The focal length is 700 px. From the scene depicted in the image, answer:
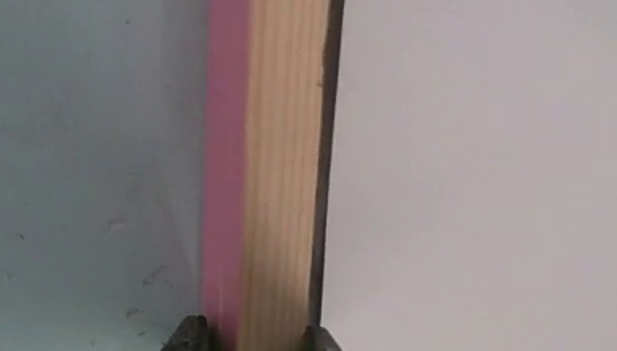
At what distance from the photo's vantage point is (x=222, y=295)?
0.135m

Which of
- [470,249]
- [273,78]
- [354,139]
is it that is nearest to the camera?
[273,78]

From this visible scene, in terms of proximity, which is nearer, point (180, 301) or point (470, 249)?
point (180, 301)

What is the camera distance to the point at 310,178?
0.132 meters

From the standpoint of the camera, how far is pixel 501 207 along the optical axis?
0.187 m

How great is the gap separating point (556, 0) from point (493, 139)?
1.46 inches

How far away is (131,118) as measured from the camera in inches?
5.25

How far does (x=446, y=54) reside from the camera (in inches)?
6.60

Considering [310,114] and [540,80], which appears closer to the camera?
[310,114]

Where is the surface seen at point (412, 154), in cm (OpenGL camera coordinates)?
(2.4, 0.5, -16.8)

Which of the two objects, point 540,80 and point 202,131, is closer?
point 202,131

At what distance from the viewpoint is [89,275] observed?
134 mm

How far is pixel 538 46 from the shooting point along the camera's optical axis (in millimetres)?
182

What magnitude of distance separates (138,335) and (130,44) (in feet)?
0.192

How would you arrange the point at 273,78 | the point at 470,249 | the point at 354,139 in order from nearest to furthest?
the point at 273,78 < the point at 354,139 < the point at 470,249

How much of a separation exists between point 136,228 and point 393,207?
6.3cm

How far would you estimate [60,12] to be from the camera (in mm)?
124

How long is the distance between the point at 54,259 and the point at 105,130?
2.7 centimetres

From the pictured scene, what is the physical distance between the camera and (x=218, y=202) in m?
0.136

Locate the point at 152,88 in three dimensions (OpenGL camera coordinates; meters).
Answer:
(-0.030, 0.016, -0.134)

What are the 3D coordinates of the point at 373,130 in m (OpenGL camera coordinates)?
(0.015, 0.010, -0.161)

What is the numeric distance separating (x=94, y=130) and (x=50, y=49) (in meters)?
0.016

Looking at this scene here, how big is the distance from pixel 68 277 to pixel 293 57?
60mm
